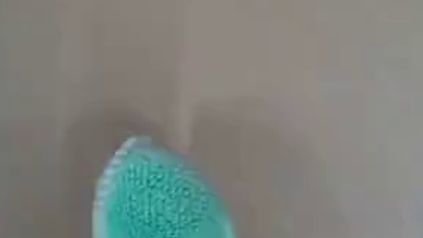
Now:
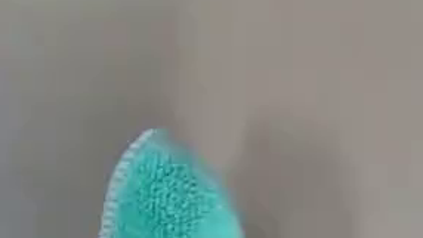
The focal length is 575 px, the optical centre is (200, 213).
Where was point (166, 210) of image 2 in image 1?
moved
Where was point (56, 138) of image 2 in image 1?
[419, 34]
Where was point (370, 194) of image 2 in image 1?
out of view
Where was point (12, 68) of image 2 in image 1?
out of view
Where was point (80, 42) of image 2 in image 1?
out of view
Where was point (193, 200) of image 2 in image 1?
moved
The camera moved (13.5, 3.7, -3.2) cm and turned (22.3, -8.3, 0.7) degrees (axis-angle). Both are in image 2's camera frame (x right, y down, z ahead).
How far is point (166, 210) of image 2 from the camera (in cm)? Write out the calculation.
Same point in image 1: it moved, so can't triangulate
Depth ≈ 12.4 cm
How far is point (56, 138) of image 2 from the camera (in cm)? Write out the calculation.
Same point in image 1: (419, 34)
Lens distortion: small
Without the rotation = (419, 34) rotated by (-22.3, 8.3, -0.7) degrees = (508, 256)
Disparity in x = 508 - 56 = 452 px
Pixels from centre = 508 - 200 = 308 px
Depth = (focal length · move right - pixels from centre · move ahead) / disparity = (575 · 13.5 - 308 · (-3.2)) / 452 = (7762.5 - (-985.6)) / 452 = 8748.1 / 452 = 19.4 cm
